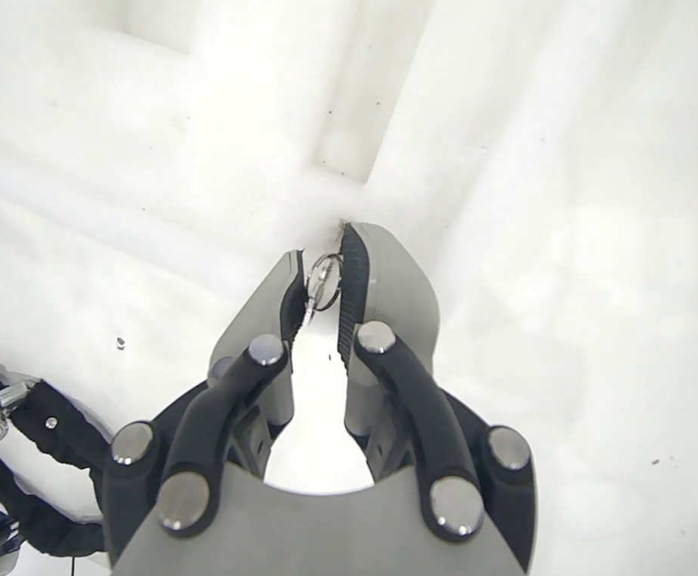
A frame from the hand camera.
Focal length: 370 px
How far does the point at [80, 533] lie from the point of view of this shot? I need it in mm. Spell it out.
Three hundred eight millimetres
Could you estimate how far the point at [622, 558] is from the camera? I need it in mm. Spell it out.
Two hundred thirty-one millimetres
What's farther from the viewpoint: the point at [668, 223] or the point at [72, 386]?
The point at [72, 386]
